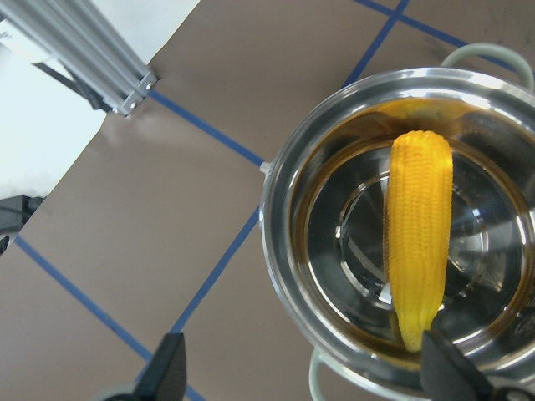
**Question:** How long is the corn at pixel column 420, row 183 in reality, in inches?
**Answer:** Somewhere around 7.0 in.

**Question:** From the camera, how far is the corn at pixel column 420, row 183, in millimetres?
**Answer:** Estimated at 312 mm.

